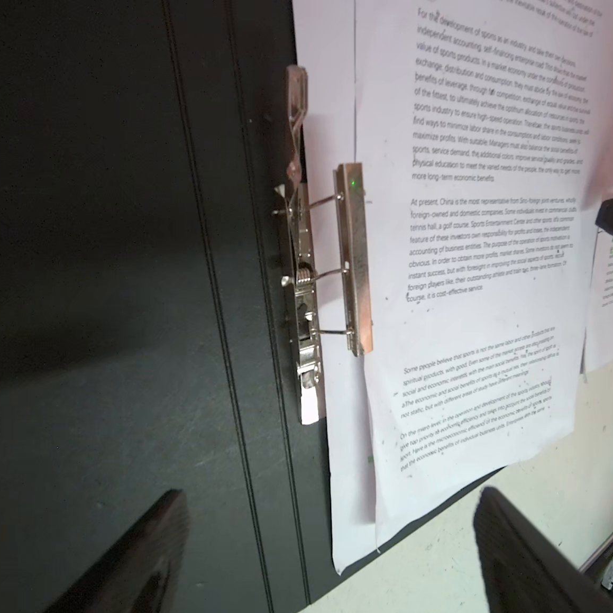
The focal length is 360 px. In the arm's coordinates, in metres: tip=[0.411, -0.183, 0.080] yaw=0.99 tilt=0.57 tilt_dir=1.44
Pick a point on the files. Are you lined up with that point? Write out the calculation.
Files: pixel (474, 220)
Spot straight below the gripper: (243, 408)
Offset right in the picture ≈ 0.133 m
Offset up in the picture ≈ 0.073 m
Picture right, in the arm's axes = (cos(yaw), sin(yaw)) = (cos(0.99), sin(0.99)) = (0.549, 0.836)
Picture up, in the arm's axes = (-sin(yaw), cos(yaw)) = (-0.836, 0.549)
Move = offset right * picture right + offset up * picture up = 0.133 * (0.549, 0.836) + 0.073 * (-0.836, 0.549) = (0.012, 0.151) m
Goal = tip + move = (0.411, -0.183) + (0.012, 0.151) = (0.423, -0.032) m
Distance to move = sqrt(0.012^2 + 0.151^2) = 0.151 m
Lined up (within 0.02 m)? 0.151 >= 0.02, so no
